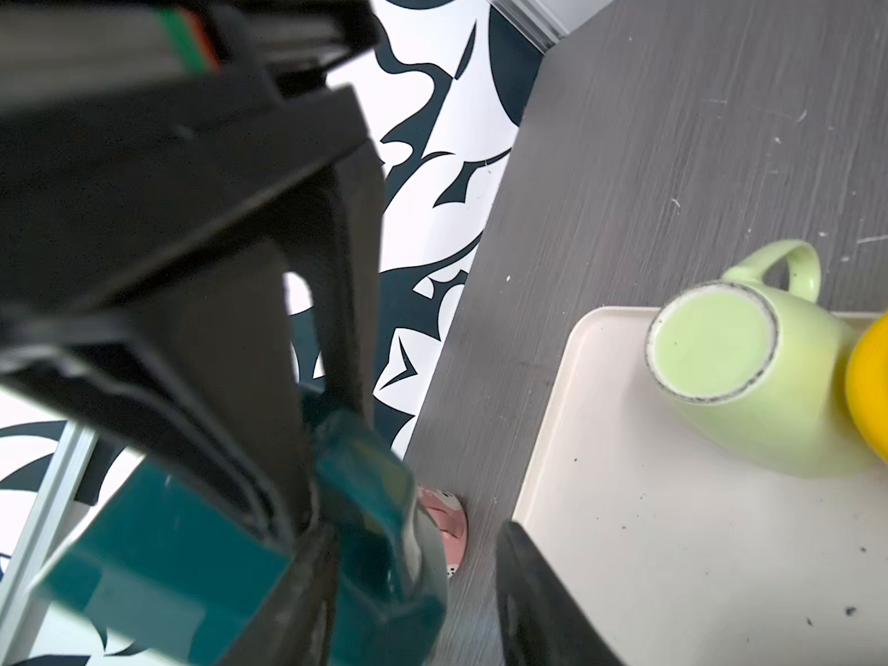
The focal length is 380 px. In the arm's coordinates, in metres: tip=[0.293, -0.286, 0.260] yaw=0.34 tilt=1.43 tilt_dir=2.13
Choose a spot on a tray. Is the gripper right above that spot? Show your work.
Tray: pixel (740, 574)
Where the gripper would land: (836, 654)
Offset right in the picture ≈ -0.021 m
Offset up in the picture ≈ 0.037 m
Picture right, in the arm's axes = (cos(yaw), sin(yaw)) = (cos(0.34), sin(0.34)) = (0.943, 0.333)
Picture up, in the arm's axes = (-sin(yaw), cos(yaw)) = (-0.333, 0.943)
Move = offset right × picture right + offset up × picture up = -0.021 × (0.943, 0.333) + 0.037 × (-0.333, 0.943) = (-0.032, 0.028) m
New position = tip + move = (0.293, -0.286) + (-0.032, 0.028) = (0.261, -0.258) m
Length of the move = √((-0.032)² + 0.028²) = 0.043 m
Lined up (within 0.02 m)? 0.043 ≥ 0.02, so no
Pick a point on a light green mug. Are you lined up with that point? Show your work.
Light green mug: pixel (748, 351)
Where the gripper would land: (836, 654)
Offset right in the picture ≈ 0.064 m, after correcting for the viewing angle (in raw pixels, the point is left of the landing spot)
Offset up in the picture ≈ 0.079 m
Picture right, in the arm's axes = (cos(yaw), sin(yaw)) = (cos(0.34), sin(0.34)) = (0.943, 0.333)
Picture up, in the arm's axes = (-sin(yaw), cos(yaw)) = (-0.333, 0.943)
Move = offset right × picture right + offset up × picture up = 0.064 × (0.943, 0.333) + 0.079 × (-0.333, 0.943) = (0.034, 0.096) m
New position = tip + move = (0.293, -0.286) + (0.034, 0.096) = (0.327, -0.190) m
Length of the move = √(0.034² + 0.096²) = 0.102 m
Lined up (within 0.02 m)? 0.102 ≥ 0.02, so no
